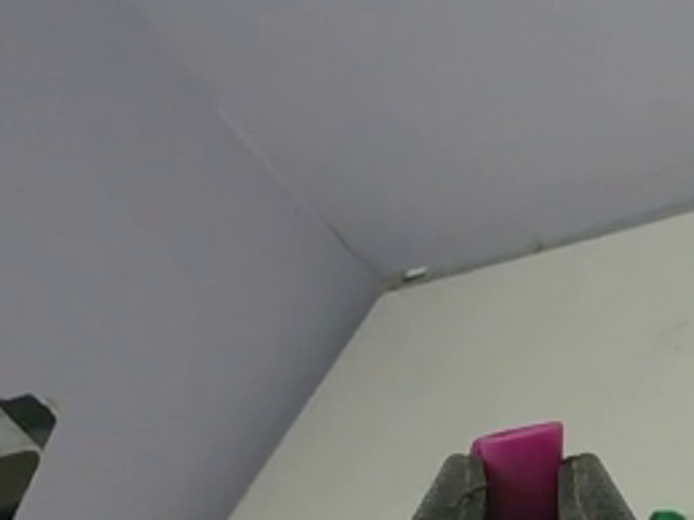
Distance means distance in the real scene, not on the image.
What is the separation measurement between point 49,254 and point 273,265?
185 millimetres

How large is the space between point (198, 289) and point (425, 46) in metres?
0.276

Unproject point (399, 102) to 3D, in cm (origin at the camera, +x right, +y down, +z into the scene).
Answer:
(4.1, -11.6, 79.8)

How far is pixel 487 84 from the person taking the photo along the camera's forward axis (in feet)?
2.412

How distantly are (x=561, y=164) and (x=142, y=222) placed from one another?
1.085ft

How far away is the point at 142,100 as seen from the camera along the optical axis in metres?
0.881

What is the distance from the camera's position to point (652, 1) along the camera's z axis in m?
0.615

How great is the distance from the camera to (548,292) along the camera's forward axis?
0.721m

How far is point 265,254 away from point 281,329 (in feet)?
0.211

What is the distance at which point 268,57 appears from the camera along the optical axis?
84.1 cm

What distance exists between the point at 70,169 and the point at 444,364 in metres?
0.318

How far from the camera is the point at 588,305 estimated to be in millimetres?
668

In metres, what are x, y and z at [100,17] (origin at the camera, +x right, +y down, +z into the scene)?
(-0.186, -0.185, 0.874)

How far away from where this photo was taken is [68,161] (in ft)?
2.746

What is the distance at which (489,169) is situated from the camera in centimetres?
79.3

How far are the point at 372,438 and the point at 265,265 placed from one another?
22.9 cm

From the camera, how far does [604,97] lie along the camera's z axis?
68.5 cm

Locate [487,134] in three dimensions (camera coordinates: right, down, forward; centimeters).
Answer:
(10.3, -9.1, 77.0)
